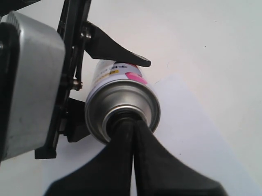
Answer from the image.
[request] sideways and vertical correction to aim the gripper at the can at (111, 102) in centimetres?
[reply] left 1.5 cm and up 1.4 cm
[request] Would a move to the left bring the gripper in line with the paper at (184, 123)? Write 1 for yes and 0 for no.
[reply] 0
[request] How far forward is the can at (111, 102), measured from the fingertips along where the gripper points in centimetres?
[reply] about 3.1 cm
[request] What's the approach distance from the fingertips to the paper at (184, 123) in centimetres?
[reply] about 12.6 cm
